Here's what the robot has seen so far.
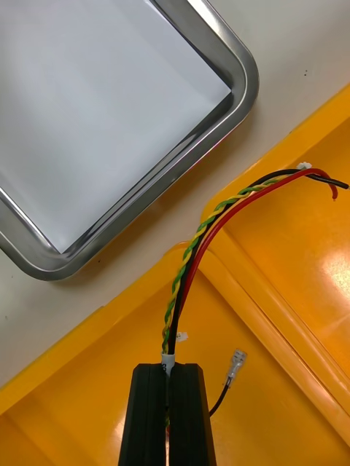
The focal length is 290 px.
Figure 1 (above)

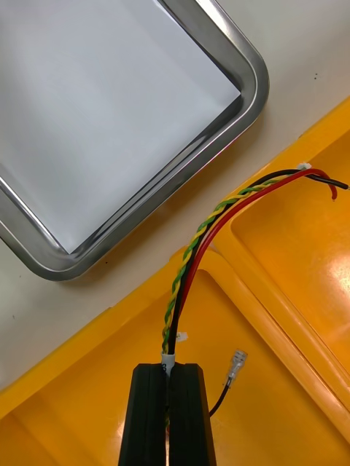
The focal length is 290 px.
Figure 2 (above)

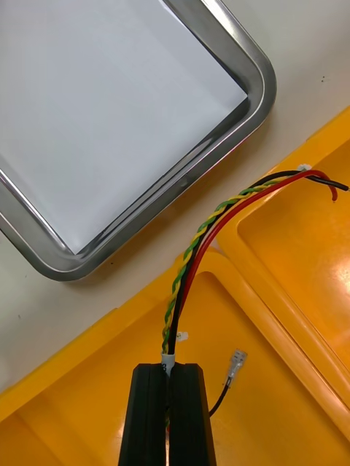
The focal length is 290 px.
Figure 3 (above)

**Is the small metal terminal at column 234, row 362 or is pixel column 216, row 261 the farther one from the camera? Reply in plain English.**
The small metal terminal at column 234, row 362 is further.

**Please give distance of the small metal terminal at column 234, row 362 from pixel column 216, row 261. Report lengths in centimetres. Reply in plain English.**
My estimate is 13.5 centimetres.

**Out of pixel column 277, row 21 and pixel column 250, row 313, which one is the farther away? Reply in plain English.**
Pixel column 277, row 21 is further away.

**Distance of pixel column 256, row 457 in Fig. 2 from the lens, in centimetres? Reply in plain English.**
Its depth is about 29.4 centimetres.

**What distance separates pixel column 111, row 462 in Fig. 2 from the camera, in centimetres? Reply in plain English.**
30.5 centimetres or so.

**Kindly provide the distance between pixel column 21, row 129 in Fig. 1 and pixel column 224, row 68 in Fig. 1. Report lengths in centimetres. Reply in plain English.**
About 18.7 centimetres, straight-line.

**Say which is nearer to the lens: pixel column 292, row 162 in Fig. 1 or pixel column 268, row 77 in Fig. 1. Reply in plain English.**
Pixel column 292, row 162 in Fig. 1 is in front.

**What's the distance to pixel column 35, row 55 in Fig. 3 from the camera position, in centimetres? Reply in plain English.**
About 25.7 centimetres from the camera.

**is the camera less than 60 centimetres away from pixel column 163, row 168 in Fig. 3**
yes

